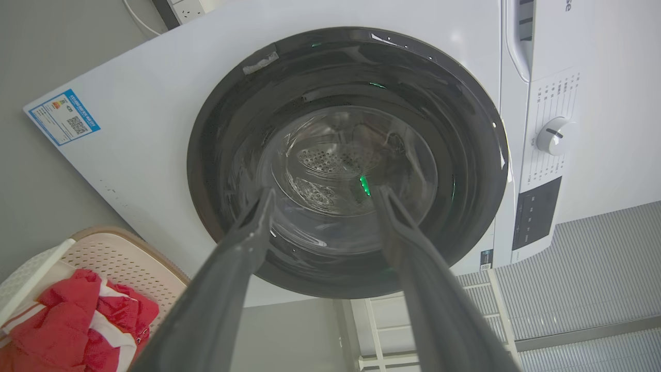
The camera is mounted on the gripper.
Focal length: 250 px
Tell me the distance between the camera and the basket seen at <119, 252>. A rough figure will do. Answer in a sentence. -> In camera coordinates, the basket seen at <119, 252> has a depth of 41cm.
For the log: distance between pixel <239, 46> and the basket seen at <119, 252>? A rough figure will do. Answer in a sentence. -> As the crow flies, pixel <239, 46> to the basket seen at <119, 252> is 39cm.
checking depth order, pixel <91, 207> or pixel <310, 129> nearer the camera? Answer in a sentence. -> Of pixel <91, 207> and pixel <310, 129>, nearest the camera position is pixel <310, 129>.
Tell me the distance between the camera and pixel <553, 41>. A rough figure will do. Answer in a sentence. -> The camera is separated from pixel <553, 41> by 33cm.
